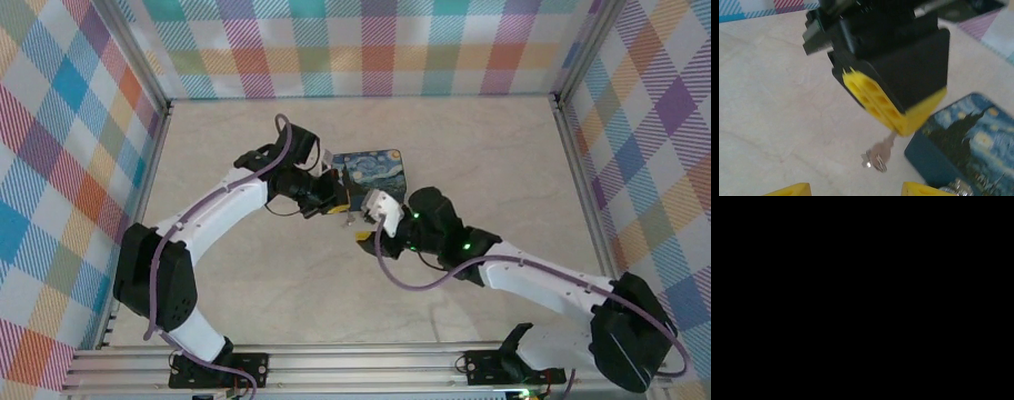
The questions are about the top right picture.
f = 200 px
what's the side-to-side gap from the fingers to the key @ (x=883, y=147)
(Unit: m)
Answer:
right 0.02 m
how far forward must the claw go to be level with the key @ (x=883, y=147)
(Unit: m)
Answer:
around 0.04 m
